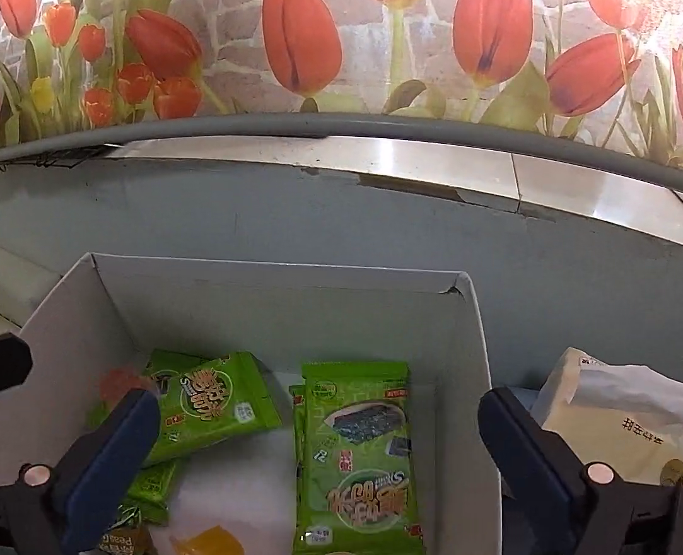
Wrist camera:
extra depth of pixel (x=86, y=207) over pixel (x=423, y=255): 0.129 meters
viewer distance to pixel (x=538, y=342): 0.365 meters
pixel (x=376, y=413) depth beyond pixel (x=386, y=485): 0.042 meters
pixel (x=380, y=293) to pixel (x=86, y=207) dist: 0.483 meters
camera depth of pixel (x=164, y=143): 0.419 meters
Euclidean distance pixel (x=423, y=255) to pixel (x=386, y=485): 0.210 meters
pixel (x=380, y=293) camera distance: 0.253 meters
